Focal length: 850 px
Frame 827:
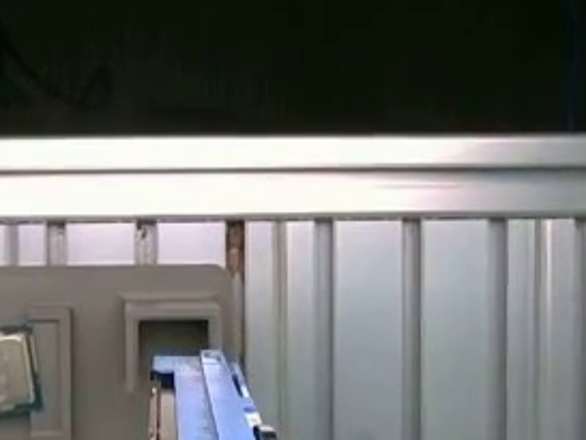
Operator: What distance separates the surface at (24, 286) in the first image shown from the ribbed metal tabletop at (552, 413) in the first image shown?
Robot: My estimate is 248 millimeters.
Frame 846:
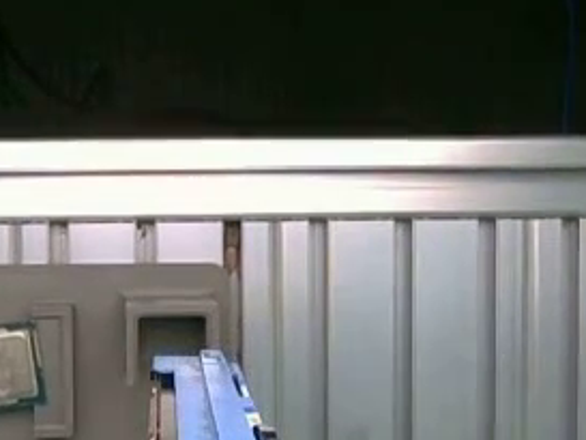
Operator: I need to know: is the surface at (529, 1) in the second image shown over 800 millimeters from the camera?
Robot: Yep
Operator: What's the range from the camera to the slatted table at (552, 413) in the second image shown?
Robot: About 423 millimeters from the camera.
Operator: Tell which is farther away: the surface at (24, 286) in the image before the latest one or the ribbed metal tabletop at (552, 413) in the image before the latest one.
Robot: My answer is the ribbed metal tabletop at (552, 413) in the image before the latest one.
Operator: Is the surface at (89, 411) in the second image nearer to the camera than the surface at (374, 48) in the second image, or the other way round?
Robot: Going with the surface at (89, 411) in the second image.
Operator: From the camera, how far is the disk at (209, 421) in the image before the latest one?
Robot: Roughly 179 millimeters.
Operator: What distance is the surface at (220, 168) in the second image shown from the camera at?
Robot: Somewhere near 392 millimeters.
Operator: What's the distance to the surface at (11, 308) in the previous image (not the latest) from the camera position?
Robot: Maybe 351 millimeters.
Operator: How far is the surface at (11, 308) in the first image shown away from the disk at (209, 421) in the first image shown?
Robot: About 200 millimeters, straight-line.
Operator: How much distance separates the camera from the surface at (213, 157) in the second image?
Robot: Approximately 391 millimeters.
